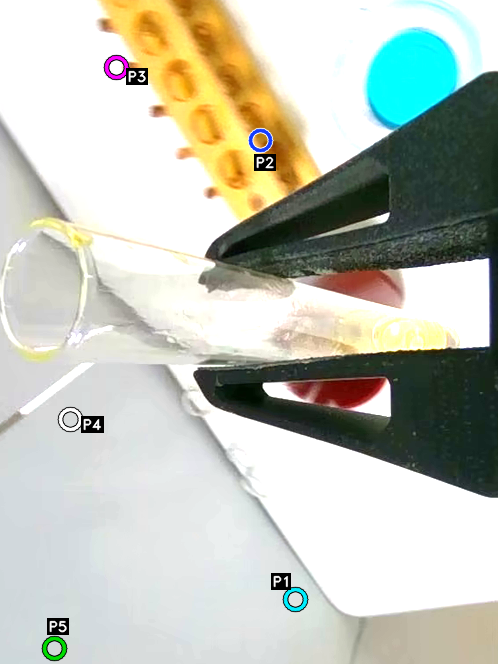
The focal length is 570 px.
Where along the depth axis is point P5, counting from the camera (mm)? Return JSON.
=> {"estimate_mm": 356}
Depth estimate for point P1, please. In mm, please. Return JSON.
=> {"estimate_mm": 557}
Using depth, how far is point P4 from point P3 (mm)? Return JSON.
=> {"estimate_mm": 274}
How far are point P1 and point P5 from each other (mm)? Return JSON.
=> {"estimate_mm": 275}
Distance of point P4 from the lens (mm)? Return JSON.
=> {"estimate_mm": 446}
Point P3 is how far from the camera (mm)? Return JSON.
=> {"estimate_mm": 442}
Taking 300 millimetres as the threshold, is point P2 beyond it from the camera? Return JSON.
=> {"estimate": true}
